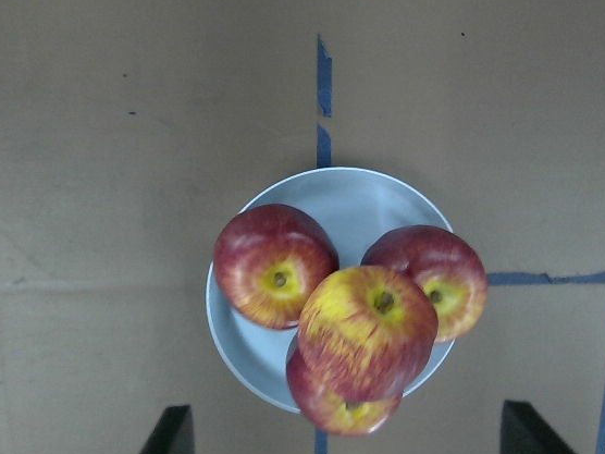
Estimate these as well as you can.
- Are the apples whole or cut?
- Whole and uncut
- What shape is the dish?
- The dish is round.
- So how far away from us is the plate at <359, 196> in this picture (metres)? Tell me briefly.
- Close to 0.347 m.
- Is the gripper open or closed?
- The gripper is open, with its two fingers wide apart.
